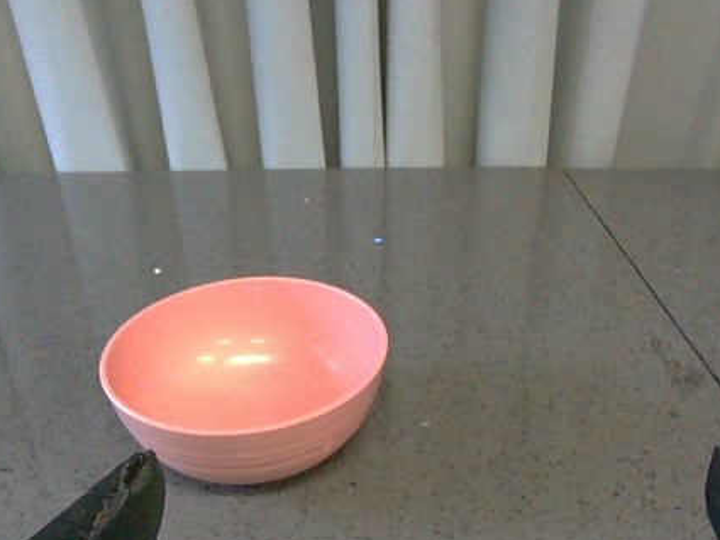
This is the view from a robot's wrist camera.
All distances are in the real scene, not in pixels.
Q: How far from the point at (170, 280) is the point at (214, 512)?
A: Roughly 0.242 m.
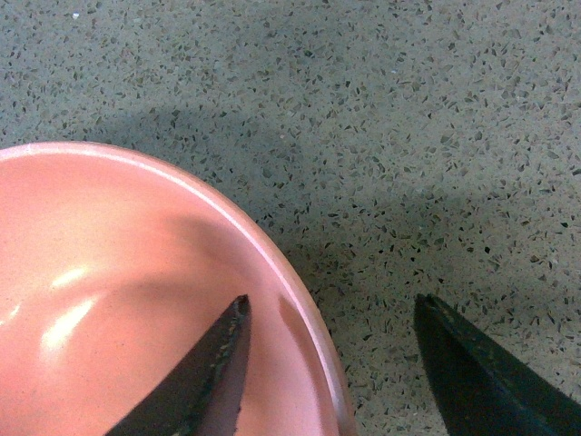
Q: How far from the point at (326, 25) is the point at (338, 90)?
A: Roughly 0.028 m.
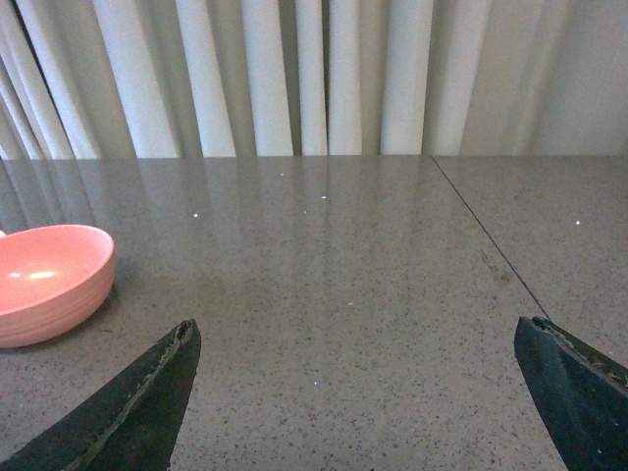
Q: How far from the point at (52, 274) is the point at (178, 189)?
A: Roughly 0.246 m.
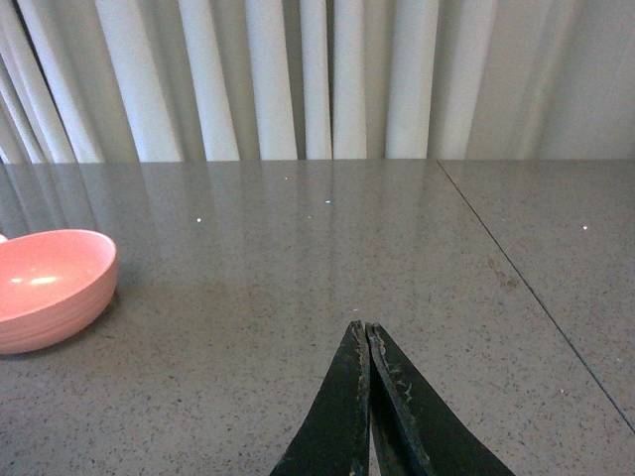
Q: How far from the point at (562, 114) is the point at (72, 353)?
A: Roughly 0.808 m.
